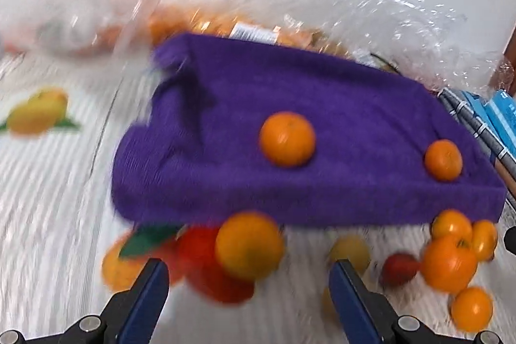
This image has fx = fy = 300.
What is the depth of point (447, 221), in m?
0.191
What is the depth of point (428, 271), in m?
0.171
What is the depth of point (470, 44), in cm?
46.2
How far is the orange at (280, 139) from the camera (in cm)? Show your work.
True span ≈ 4.0 cm
Opposite edges: (259, 139), (315, 139)
Span in pixels = 315 - 259 = 56 px
Distance = focal length × true span / span in pixels = 300 × 4.0 / 56 = 21.4 cm
